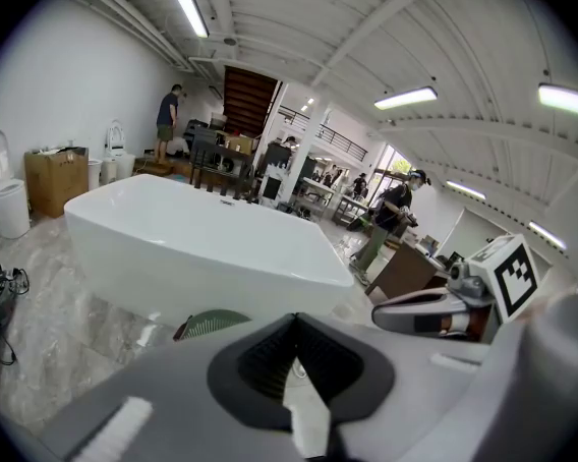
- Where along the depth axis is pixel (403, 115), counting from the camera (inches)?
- about 85.9 inches
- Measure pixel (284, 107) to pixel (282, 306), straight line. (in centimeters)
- about 902.4 centimeters
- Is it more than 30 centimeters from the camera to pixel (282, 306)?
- yes
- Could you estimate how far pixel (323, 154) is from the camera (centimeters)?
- about 853.5 centimeters
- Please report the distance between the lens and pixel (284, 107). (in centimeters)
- about 670.4 centimeters
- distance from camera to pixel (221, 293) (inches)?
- about 21.5 inches
